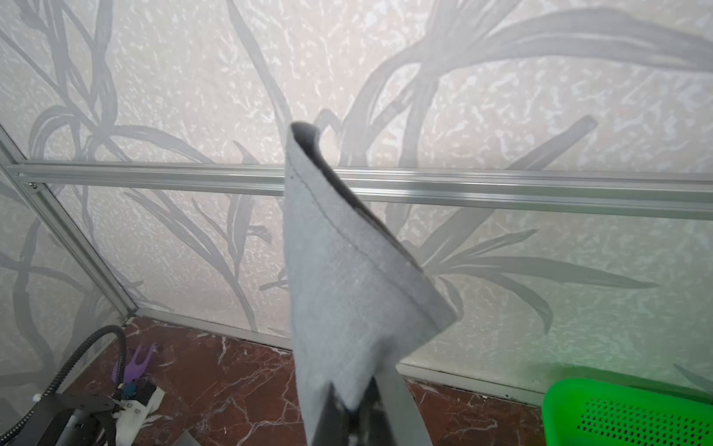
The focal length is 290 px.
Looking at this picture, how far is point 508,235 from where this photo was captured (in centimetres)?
39.2

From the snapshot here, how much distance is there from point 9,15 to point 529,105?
68.8 cm

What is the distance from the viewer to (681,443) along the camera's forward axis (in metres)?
0.42

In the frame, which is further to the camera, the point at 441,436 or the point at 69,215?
the point at 69,215

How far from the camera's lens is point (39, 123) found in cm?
50.5

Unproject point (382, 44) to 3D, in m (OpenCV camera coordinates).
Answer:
(0.027, -0.173, 0.304)

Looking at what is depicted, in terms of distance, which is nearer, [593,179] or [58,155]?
[593,179]

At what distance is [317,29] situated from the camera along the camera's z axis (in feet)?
1.02

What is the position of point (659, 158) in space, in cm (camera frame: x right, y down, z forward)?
(29.9, -6.0, 29.8)

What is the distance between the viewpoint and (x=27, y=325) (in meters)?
0.61

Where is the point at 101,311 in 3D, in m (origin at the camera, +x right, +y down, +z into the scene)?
(-0.658, 0.212, 0.745)

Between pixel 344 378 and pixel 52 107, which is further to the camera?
pixel 52 107

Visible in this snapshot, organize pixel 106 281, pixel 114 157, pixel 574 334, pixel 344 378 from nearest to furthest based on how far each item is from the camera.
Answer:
pixel 344 378, pixel 574 334, pixel 114 157, pixel 106 281

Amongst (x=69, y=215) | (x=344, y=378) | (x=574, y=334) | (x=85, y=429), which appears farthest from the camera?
(x=69, y=215)

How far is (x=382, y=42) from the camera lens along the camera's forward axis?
0.994 feet

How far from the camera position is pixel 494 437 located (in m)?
0.48

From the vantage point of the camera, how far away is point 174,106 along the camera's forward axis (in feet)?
1.36

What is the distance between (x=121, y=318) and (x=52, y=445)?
0.55 metres

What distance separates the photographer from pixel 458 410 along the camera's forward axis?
0.51 metres

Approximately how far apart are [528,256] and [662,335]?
0.21m

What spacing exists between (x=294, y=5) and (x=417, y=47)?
0.14m

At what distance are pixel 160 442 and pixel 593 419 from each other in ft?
2.33

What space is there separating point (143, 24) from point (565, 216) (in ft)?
1.84
